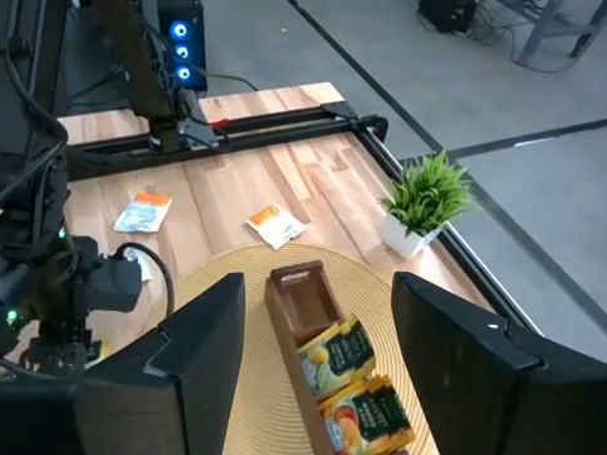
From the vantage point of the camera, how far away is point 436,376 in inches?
3.50

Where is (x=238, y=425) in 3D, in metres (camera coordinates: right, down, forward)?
(-0.072, 0.219, 0.453)

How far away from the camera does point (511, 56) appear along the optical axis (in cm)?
320.1

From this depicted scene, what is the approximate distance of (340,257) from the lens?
627mm

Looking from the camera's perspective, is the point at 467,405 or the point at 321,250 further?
the point at 321,250

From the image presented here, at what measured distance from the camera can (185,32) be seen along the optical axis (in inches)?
80.58

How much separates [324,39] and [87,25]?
159.3 cm

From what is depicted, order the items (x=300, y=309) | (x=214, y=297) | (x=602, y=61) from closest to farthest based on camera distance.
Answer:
(x=214, y=297)
(x=300, y=309)
(x=602, y=61)

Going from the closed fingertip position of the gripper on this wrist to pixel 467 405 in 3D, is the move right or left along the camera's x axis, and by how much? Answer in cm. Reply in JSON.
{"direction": "right", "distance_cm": 2.4}

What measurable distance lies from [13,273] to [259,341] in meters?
0.29

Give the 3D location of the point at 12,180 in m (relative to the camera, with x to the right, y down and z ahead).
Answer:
(-0.217, -0.035, 0.295)

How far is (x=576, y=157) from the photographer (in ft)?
7.91

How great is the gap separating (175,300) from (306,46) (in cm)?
276.7

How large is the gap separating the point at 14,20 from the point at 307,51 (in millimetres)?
2793

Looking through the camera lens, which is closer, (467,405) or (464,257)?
(467,405)

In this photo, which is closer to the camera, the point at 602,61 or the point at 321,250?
the point at 321,250

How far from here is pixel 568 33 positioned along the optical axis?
3078 millimetres

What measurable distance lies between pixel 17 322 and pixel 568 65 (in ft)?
12.83

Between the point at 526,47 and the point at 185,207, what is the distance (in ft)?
10.81

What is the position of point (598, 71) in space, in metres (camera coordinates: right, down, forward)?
(2.264, -1.198, 3.205)

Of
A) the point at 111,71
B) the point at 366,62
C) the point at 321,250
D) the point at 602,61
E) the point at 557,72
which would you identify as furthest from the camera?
the point at 602,61

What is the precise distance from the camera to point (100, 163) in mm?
664

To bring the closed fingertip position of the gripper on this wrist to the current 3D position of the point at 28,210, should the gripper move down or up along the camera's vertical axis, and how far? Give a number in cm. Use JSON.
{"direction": "up", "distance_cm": 3.1}

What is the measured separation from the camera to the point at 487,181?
216.2 cm

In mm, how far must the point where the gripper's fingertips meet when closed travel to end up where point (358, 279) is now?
503

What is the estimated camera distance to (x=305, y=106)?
87.8 cm

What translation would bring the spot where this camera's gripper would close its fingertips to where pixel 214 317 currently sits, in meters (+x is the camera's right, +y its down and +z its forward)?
(-0.023, 0.000, -0.032)
